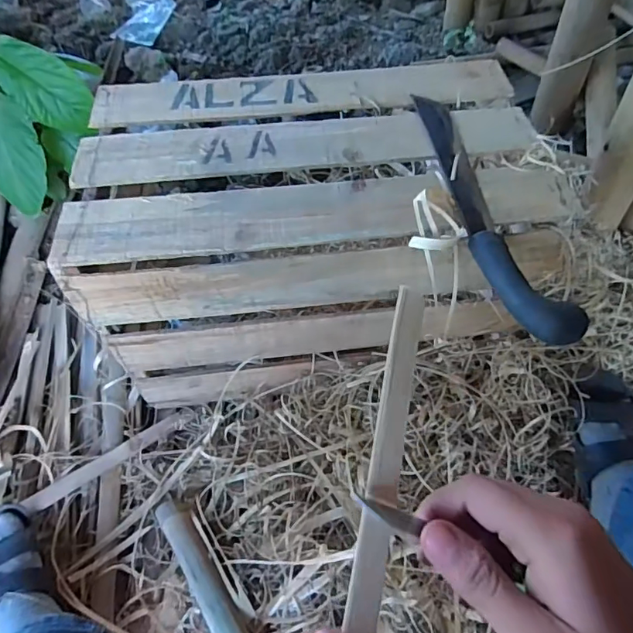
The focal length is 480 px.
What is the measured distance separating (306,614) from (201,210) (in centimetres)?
51.5

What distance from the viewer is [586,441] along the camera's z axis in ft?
2.110

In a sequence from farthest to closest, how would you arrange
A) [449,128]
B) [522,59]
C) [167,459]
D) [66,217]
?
[522,59], [167,459], [449,128], [66,217]

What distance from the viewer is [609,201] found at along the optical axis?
2.650ft

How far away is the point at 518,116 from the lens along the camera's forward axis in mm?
635

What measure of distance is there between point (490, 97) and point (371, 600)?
67.1 cm

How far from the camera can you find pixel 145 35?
1.436 m

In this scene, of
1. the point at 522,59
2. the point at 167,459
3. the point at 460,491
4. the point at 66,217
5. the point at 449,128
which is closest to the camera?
the point at 460,491

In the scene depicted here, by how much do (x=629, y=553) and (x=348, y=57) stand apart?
135.4 cm

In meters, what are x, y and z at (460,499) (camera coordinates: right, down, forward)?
(0.068, 0.086, 0.226)

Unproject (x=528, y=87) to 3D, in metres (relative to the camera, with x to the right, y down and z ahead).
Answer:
(0.567, -0.613, 1.292)

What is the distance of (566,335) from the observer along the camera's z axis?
448 mm

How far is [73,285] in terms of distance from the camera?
53.5cm

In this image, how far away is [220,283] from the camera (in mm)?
554

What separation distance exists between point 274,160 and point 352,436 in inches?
15.07

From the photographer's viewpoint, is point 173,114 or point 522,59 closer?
point 173,114

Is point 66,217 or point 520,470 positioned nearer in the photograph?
point 66,217

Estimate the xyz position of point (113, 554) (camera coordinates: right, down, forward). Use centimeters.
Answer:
(-28.6, 33.6, 68.1)

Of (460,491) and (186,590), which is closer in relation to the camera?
(460,491)

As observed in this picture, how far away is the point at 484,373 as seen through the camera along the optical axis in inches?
27.74

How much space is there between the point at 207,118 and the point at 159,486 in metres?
0.538

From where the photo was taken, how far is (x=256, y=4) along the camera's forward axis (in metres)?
1.563

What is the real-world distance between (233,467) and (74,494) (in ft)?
0.785
